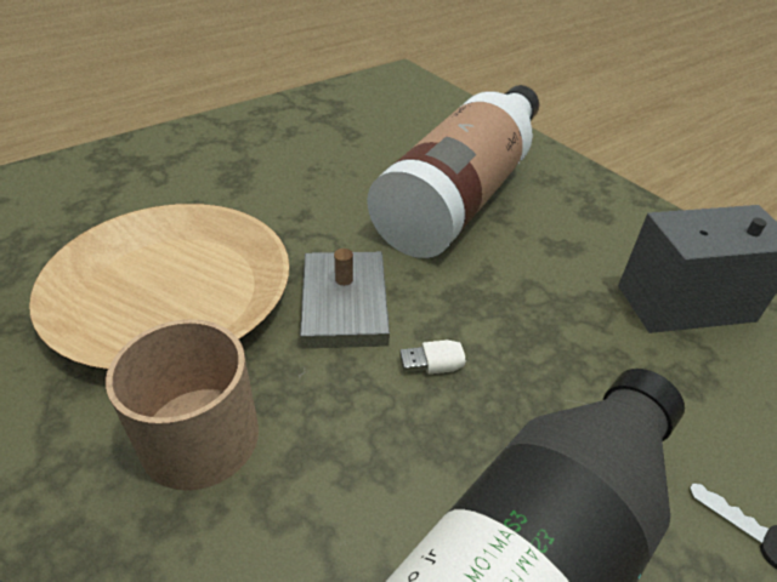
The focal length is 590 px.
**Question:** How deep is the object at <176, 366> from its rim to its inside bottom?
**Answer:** 4.7 cm

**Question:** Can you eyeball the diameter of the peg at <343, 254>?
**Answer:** 1.1 cm

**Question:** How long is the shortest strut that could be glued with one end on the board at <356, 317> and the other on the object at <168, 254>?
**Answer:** 1.0 cm

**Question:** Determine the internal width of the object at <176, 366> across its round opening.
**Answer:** 4.9 cm

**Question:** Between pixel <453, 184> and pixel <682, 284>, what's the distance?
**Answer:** 13.3 cm

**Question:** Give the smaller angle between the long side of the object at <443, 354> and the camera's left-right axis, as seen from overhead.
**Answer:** 10 degrees

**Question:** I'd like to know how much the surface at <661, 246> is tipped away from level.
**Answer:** 90 degrees

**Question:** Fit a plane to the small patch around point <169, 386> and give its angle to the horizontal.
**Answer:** 90 degrees

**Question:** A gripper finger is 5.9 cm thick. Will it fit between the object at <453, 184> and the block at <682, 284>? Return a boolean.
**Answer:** True

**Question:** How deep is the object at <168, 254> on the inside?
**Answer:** 1.3 cm

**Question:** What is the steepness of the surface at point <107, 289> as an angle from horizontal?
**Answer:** 0 degrees

